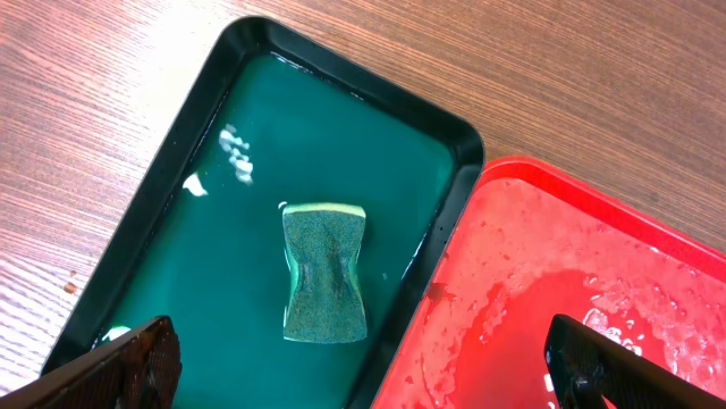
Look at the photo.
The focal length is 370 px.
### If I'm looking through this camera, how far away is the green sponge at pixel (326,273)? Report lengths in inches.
9.4 inches.

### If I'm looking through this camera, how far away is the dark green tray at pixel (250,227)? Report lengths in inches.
10.2 inches.

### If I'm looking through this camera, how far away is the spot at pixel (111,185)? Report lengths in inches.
10.0 inches.

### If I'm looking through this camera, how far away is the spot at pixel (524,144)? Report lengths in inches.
11.3 inches.

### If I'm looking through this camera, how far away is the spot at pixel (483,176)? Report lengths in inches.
10.6 inches.

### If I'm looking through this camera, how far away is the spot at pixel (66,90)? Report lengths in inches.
10.0 inches.

